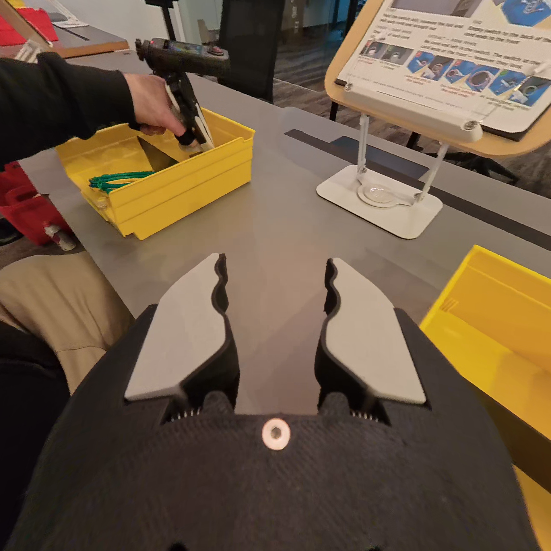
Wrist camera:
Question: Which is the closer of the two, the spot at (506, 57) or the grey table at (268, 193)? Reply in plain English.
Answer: Weighing the spot at (506, 57) against the grey table at (268, 193) for camera distance, the nearer is the spot at (506, 57).

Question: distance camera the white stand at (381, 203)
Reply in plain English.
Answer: The white stand at (381, 203) sits 0.468 meters from the camera.

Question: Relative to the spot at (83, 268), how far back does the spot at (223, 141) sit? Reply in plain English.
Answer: With the spot at (83, 268) set to zero depth, the spot at (223, 141) sits at 0.116 meters.

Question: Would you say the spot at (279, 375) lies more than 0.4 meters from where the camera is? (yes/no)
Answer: No.

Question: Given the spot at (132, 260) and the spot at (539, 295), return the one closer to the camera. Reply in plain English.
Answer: Looking at the spot at (132, 260) and the spot at (539, 295), what sits nearer the lens is the spot at (539, 295).

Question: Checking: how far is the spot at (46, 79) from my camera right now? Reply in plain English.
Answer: The distance from the camera to the spot at (46, 79) comes out to 0.283 meters.

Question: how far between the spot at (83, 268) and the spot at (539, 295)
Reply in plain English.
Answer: A straight line from the spot at (83, 268) to the spot at (539, 295) would be 0.623 meters long.

